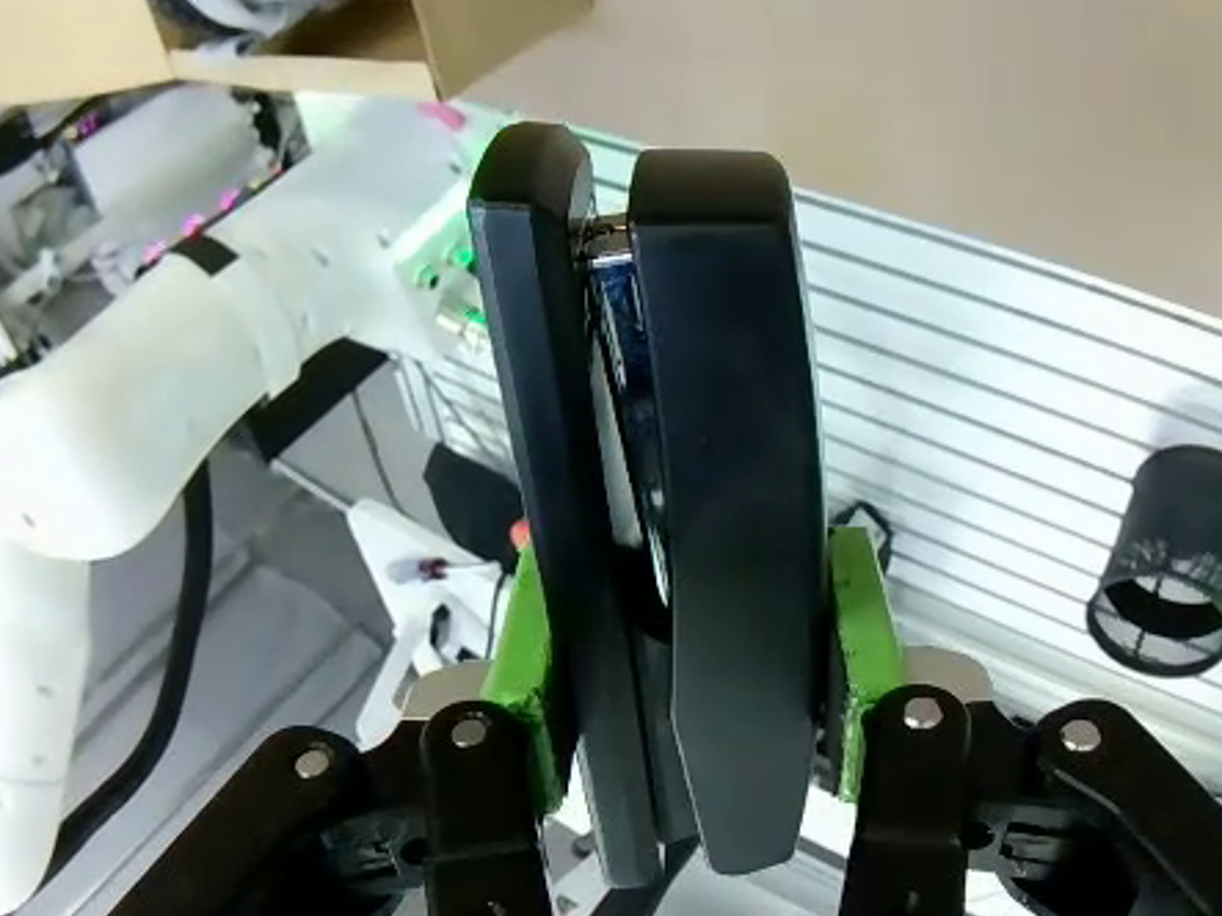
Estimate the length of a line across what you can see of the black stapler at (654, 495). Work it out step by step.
Actual size ≈ 3.5 cm
Opposite edges: (528, 515), (820, 471)
Size in pixels = √((820 - 528)² + (515 - 471)²) = 295 px
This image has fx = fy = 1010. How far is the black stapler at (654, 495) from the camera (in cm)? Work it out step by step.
Depth = focal length · actual size / size in pixels = 1010 · 3.5 / 295 = 12.0 cm
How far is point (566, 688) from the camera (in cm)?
12.5
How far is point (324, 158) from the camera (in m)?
0.662
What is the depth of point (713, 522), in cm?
11.9
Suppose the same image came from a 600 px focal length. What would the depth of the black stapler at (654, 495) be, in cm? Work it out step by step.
Depth = focal length · actual size / size in pixels = 600 · 3.5 / 295 = 7.1 cm
